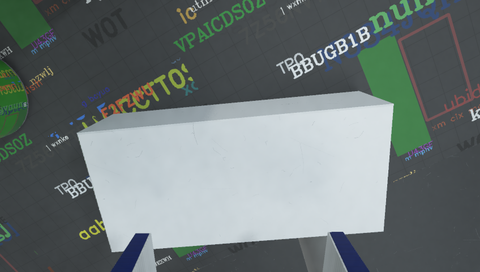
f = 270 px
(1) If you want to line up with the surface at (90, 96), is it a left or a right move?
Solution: Left
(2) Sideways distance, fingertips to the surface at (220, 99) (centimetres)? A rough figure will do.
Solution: 1 centimetre to the left
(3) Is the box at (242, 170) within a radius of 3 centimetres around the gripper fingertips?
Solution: No
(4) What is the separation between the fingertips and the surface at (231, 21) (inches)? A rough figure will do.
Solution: 5 inches
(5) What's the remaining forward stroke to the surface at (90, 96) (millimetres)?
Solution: 83 millimetres
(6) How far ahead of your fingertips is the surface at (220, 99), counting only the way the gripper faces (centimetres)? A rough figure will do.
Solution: 8 centimetres
